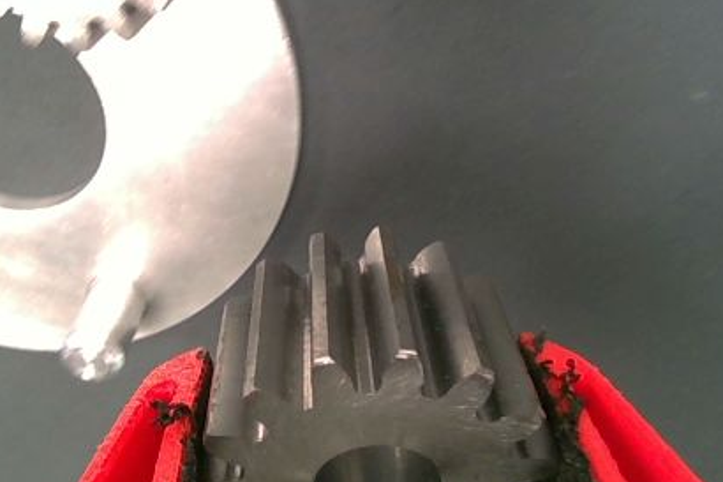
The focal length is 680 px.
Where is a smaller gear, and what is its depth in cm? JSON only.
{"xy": [372, 465], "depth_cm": 8.6}
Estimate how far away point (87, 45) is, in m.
0.148
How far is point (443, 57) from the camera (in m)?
0.156
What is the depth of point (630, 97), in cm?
15.9
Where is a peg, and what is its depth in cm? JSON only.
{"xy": [104, 332], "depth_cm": 15.8}
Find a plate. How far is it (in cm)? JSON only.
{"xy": [208, 156], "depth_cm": 15.9}
